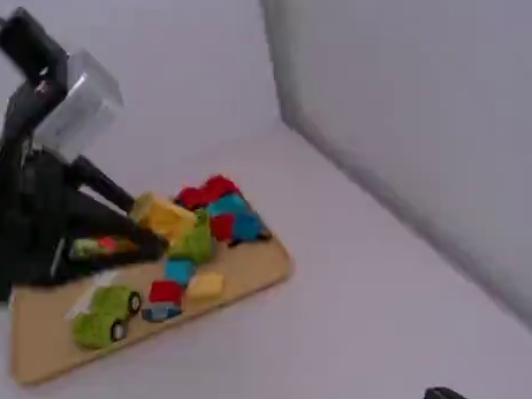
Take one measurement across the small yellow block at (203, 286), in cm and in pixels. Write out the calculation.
Actual size ≈ 4.2 cm
Edge pixels: (189, 286), (222, 286)
Size in pixels = 222 - 189 = 33 px
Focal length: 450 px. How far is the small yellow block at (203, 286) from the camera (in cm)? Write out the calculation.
Depth = focal length * actual size / size in pixels = 450 * 4.2 / 33 = 57.3 cm
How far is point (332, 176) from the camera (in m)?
0.700
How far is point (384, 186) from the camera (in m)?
0.635
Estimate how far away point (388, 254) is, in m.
0.548
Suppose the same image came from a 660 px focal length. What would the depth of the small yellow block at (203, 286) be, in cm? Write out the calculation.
Depth = focal length * actual size / size in pixels = 660 * 4.2 / 33 = 84.0 cm
